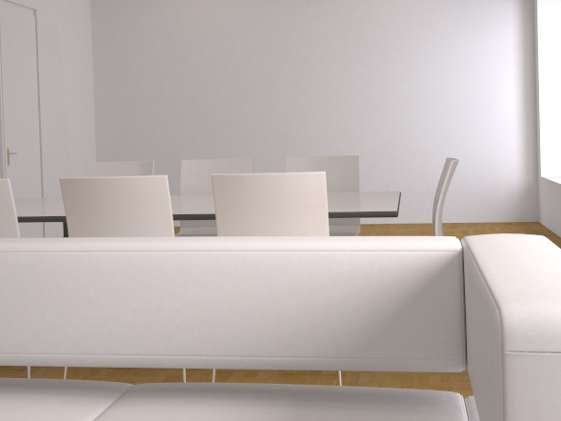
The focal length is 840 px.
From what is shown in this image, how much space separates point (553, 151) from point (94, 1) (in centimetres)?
563

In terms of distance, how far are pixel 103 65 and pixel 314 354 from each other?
8.90 meters

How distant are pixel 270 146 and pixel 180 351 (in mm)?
8190

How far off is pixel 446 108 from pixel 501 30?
1.05 meters

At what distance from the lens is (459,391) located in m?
3.53

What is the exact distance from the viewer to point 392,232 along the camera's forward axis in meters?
8.92

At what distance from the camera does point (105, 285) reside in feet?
6.00

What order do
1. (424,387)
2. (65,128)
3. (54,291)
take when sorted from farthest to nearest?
(65,128)
(424,387)
(54,291)

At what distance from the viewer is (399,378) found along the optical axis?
3.74 m

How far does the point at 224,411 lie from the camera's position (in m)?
1.74

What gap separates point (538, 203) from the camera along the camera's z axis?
951 cm

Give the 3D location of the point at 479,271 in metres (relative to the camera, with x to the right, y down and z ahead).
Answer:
(0.33, 0.10, 1.42)

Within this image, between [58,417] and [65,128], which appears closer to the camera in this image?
[58,417]

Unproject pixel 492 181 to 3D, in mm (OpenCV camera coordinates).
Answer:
(2399, -331, 9565)

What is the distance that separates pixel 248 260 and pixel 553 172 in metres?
8.07

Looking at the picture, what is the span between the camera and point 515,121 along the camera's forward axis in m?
9.46

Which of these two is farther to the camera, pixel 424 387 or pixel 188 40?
pixel 188 40

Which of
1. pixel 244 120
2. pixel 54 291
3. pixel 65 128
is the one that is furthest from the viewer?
pixel 244 120

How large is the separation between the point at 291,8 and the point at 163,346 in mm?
8356

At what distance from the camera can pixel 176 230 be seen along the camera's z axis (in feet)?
31.8

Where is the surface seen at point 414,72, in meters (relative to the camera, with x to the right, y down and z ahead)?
(1.53, -1.57, 9.58)

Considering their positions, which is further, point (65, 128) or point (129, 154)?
point (129, 154)

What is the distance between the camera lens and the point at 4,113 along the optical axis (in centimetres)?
787
